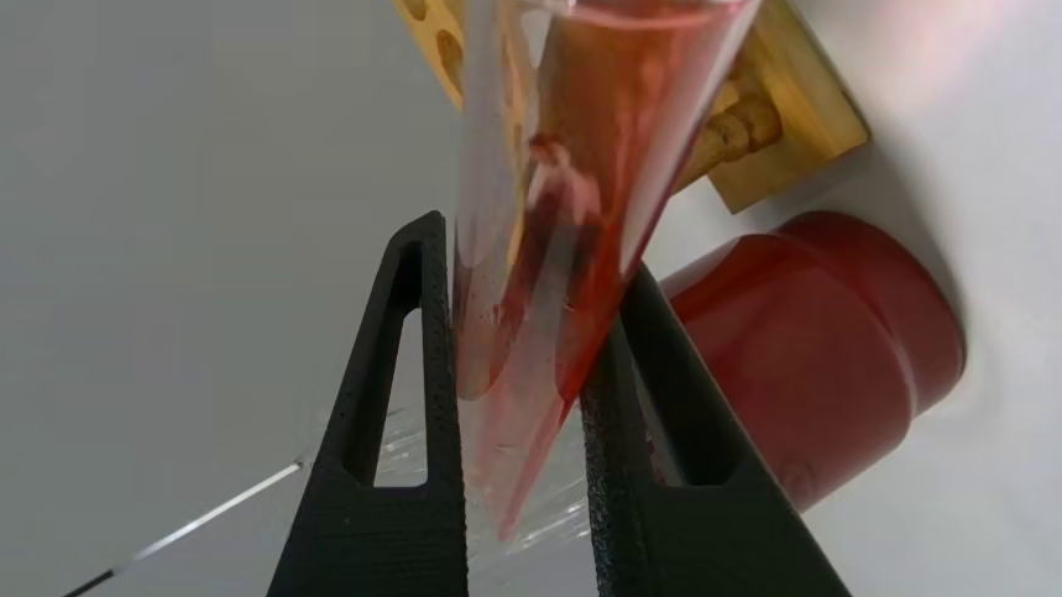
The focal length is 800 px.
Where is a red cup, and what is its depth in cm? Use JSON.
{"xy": [815, 313], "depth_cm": 22.0}
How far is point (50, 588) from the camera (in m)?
0.384
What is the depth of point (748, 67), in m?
0.230
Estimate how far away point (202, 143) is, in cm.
42.5
